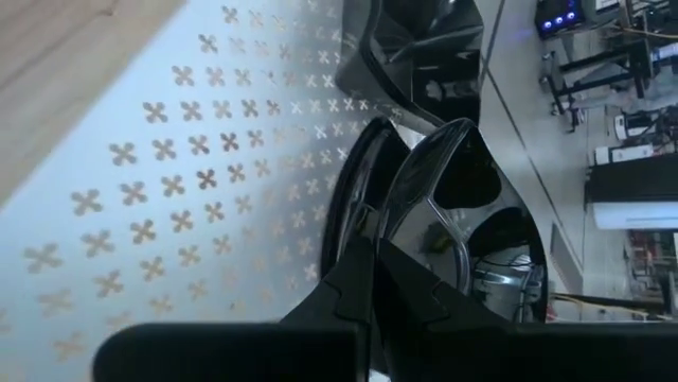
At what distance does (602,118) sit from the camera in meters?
4.596

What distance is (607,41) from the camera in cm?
429.9

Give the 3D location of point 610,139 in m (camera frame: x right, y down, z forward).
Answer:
(3.687, -0.717, 4.625)

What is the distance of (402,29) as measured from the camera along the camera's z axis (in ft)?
0.652

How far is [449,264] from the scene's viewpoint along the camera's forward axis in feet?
0.415

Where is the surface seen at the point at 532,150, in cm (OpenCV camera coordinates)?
(208.5, -45.6, 369.8)

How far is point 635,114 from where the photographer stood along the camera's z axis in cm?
434.8

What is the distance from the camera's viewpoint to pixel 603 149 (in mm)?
4722

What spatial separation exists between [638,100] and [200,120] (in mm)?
5501

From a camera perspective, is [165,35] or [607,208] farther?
[607,208]

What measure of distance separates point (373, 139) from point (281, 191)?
0.141 feet

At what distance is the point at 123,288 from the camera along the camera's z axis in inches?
3.70

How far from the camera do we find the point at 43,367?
3.19 inches

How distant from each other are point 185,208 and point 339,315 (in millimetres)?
70

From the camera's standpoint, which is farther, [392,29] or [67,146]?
[392,29]

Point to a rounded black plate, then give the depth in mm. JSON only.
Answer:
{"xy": [450, 202], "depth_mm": 127}

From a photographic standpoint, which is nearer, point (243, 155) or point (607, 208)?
point (243, 155)
